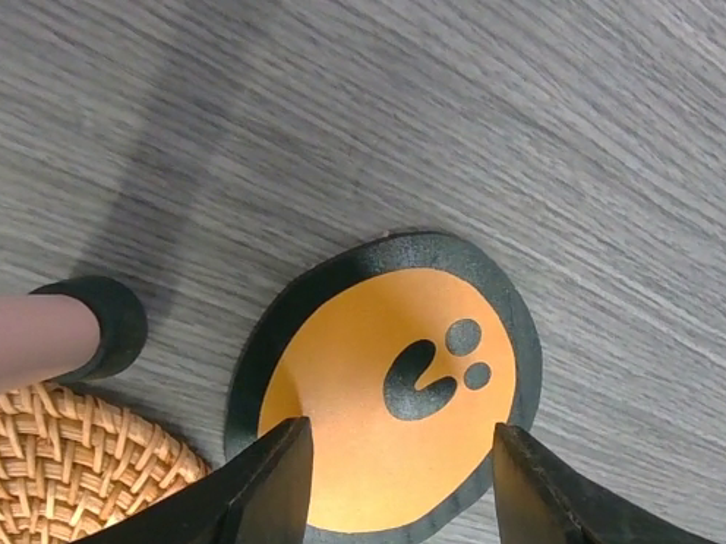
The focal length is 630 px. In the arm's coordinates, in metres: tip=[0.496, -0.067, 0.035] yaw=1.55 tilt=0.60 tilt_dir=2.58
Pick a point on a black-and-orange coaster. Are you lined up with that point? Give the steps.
Black-and-orange coaster: pixel (393, 350)
Spot straight below the gripper: (378, 407)
Offset right in the image ≈ 0.004 m
Offset up in the image ≈ 0.016 m
Image right, in the arm's axes = (cos(yaw), sin(yaw)) = (cos(1.55), sin(1.55)) = (0.021, 1.000)
Image up, in the arm's axes = (-sin(yaw), cos(yaw)) = (-1.000, 0.021)
Move = offset right × image right + offset up × image up = 0.004 × (0.021, 1.000) + 0.016 × (-1.000, 0.021) = (-0.016, 0.004) m
Target = tip + move = (0.496, -0.067) + (-0.016, 0.004) = (0.480, -0.063) m
Distance to move = √((-0.016)² + 0.004²) = 0.016 m
Lined up (within 0.02 m)? 0.016 < 0.02, so yes
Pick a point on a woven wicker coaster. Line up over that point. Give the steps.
Woven wicker coaster: pixel (22, 471)
Spot straight below the gripper: (378, 407)
Offset right in the image ≈ -0.081 m
Offset up in the image ≈ -0.002 m
Image right, in the arm's axes = (cos(yaw), sin(yaw)) = (cos(1.55), sin(1.55)) = (0.021, 1.000)
Image up, in the arm's axes = (-sin(yaw), cos(yaw)) = (-1.000, 0.021)
Move = offset right × image right + offset up × image up = -0.081 × (0.021, 1.000) + (-0.002) × (-1.000, 0.021) = (0.000, -0.081) m
Target = tip + move = (0.496, -0.067) + (0.000, -0.081) = (0.496, -0.148) m
Distance to move = √(0.000² + (-0.081)²) = 0.081 m
Already lined up (within 0.02 m)? 0.081 ≥ 0.02, so no
